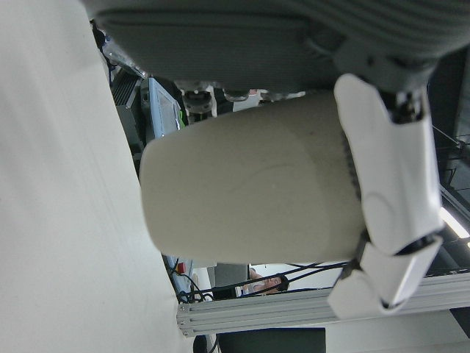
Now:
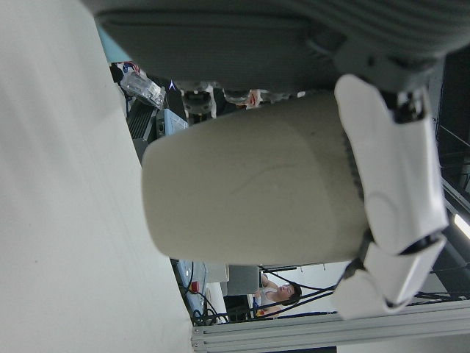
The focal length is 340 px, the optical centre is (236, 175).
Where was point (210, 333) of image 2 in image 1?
[197, 310]
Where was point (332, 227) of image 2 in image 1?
moved
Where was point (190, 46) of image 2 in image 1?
on the gripper
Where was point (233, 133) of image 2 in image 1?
moved
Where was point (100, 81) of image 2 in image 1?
[78, 29]
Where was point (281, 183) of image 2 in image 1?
moved
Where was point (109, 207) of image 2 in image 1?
[87, 163]
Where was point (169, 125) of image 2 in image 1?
[154, 94]
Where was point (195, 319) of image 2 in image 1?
[181, 297]
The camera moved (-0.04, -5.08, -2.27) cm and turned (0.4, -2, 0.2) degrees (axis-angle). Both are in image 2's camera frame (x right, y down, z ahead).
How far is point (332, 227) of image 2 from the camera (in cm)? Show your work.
In image 1: it moved, so can't triangulate
Estimated depth: about 10.2 cm
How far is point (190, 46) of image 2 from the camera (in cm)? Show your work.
In image 1: it moves with the camera, so can't triangulate
Estimated depth: about 8.1 cm
